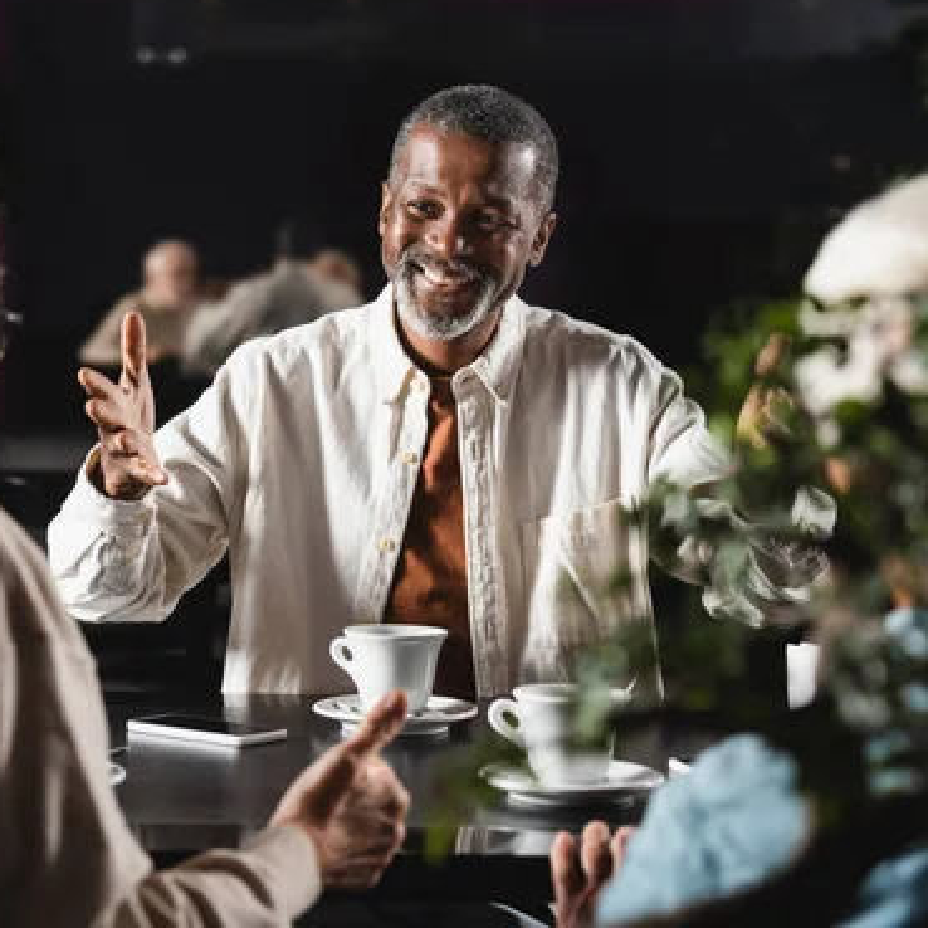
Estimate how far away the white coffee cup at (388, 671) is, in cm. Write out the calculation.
Edges: (329, 647), (443, 647)
True span ≈ 13.0 cm
Span in the image = 443 - 329 = 114 px
Focal length ≈ 2060 px
Distance = focal length · true span / span in the image = 2060 · 13.0 / 114 = 234.9 cm
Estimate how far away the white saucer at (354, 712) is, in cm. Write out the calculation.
Edges: (311, 710), (478, 714)
True span ≈ 19.4 cm
Span in the image = √((478 - 311)² + (714 - 710)²) = 167 px
Distance = focal length · true span / span in the image = 2060 · 19.4 / 167 = 239.3 cm
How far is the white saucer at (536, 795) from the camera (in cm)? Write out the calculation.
Edges: (488, 783), (664, 775)
True span ≈ 17.2 cm
Span in the image = √((664 - 488)² + (783 - 775)²) = 176 px
Distance = focal length · true span / span in the image = 2060 · 17.2 / 176 = 201.3 cm
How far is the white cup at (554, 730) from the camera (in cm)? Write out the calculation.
Edges: (522, 684), (587, 785)
True span ≈ 11.9 cm
Span in the image = √((587 - 522)² + (785 - 684)²) = 120 px
Distance = focal length · true span / span in the image = 2060 · 11.9 / 120 = 204.3 cm
